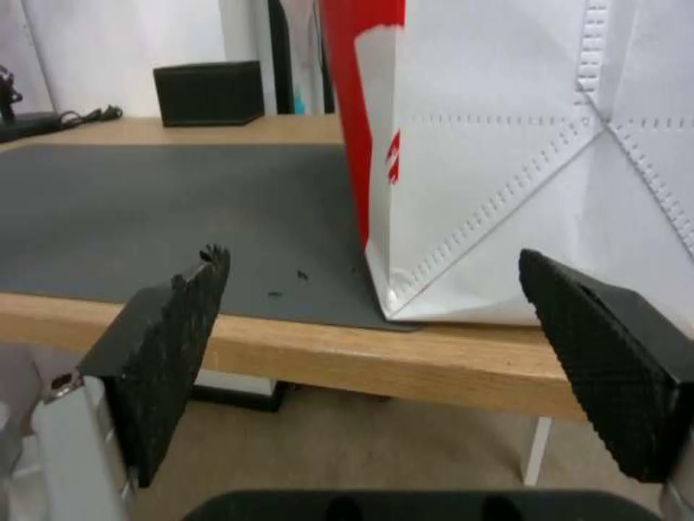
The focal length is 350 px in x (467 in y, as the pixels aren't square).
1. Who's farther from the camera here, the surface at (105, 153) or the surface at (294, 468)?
The surface at (294, 468).
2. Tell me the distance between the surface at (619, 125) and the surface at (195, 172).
50.2 centimetres.
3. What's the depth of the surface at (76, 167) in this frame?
57.3 centimetres.
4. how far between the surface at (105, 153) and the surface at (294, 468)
82.3 centimetres.
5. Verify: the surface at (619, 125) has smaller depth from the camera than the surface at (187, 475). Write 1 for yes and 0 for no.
1
